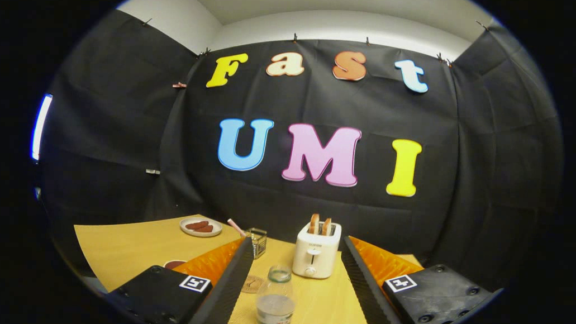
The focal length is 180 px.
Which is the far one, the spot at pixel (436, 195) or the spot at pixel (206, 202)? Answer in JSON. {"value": "spot at pixel (206, 202)"}
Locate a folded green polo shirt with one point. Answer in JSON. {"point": null}
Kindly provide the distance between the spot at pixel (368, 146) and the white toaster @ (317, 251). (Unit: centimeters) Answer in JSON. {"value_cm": 56.9}
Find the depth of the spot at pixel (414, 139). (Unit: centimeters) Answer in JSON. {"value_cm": 70.9}
